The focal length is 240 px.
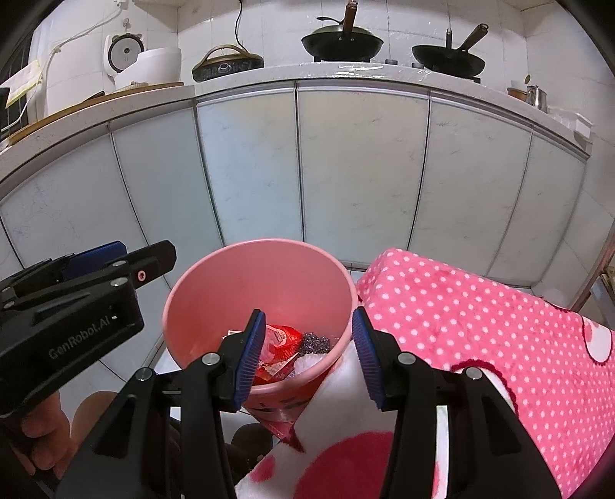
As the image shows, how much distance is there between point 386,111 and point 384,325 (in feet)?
1.993

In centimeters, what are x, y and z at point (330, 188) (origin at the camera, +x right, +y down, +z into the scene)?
(7.4, -21.3, 76.0)

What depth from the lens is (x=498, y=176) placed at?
560 millimetres

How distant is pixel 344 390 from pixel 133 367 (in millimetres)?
718

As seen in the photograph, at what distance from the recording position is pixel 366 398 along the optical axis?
0.531 feet

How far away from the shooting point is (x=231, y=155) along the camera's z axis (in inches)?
29.83

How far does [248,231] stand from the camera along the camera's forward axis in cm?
95.5

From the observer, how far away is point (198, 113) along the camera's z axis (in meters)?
0.675

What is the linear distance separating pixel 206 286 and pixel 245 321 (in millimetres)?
104

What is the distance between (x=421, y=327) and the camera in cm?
21.3

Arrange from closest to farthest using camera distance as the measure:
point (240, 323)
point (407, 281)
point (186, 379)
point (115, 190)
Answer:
point (186, 379), point (407, 281), point (240, 323), point (115, 190)

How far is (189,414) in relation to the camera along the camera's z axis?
1.92 inches

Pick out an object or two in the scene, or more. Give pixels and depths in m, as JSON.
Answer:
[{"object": "pink polka-dot cloth", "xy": [481, 319], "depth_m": 0.207}]

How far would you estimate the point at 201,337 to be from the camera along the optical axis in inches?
11.27

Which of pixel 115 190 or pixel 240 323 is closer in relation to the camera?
pixel 240 323

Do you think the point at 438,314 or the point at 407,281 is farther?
the point at 407,281

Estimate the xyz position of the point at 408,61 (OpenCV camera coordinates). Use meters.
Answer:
(0.497, -0.945, 0.805)

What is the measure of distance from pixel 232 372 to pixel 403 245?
33.15 inches
